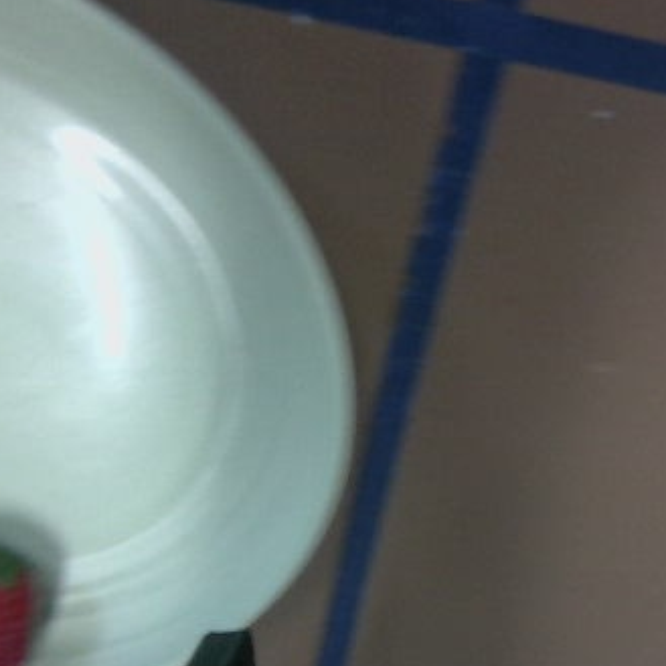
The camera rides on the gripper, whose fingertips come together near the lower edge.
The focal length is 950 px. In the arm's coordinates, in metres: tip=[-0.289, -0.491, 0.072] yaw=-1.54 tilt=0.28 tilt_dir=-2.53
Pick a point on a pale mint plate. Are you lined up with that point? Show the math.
Pale mint plate: pixel (77, 361)
Spot straight below the gripper: (471, 439)
Error right in the picture ≈ -0.088 m
Error up in the picture ≈ 0.027 m
Picture right, in the arm's axes = (cos(yaw), sin(yaw)) = (cos(-1.54), sin(-1.54)) = (0.031, -1.000)
Picture up, in the arm's axes = (-sin(yaw), cos(yaw)) = (1.000, 0.031)
Move = error right · picture right + error up · picture up = -0.088 · (0.031, -1.000) + 0.027 · (1.000, 0.031) = (0.024, 0.089) m
Goal = tip + move = (-0.289, -0.491) + (0.024, 0.089) = (-0.265, -0.402) m
Distance to move = √(0.024² + 0.089²) = 0.092 m
Lined up (within 0.02 m)? 0.092 ≥ 0.02, so no
